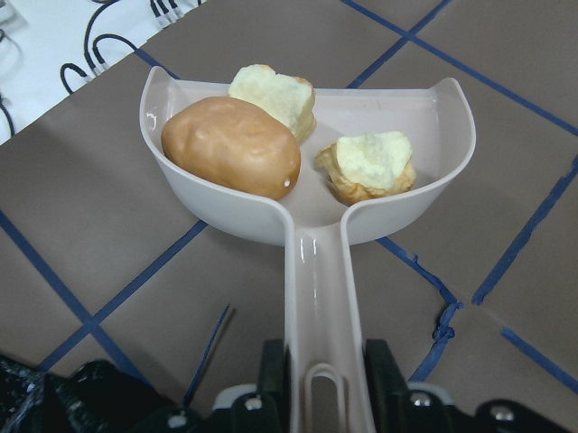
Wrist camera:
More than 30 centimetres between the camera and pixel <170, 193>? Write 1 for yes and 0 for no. 1
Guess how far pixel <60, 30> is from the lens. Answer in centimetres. Roughly 63.0 centimetres.
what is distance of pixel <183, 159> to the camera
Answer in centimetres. Roughly 22.0 centimetres.
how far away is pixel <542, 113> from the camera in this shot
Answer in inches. Roughly 18.3 inches.
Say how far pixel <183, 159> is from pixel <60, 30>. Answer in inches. Roughly 22.2 inches.
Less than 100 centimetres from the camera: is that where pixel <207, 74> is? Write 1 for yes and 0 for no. 1
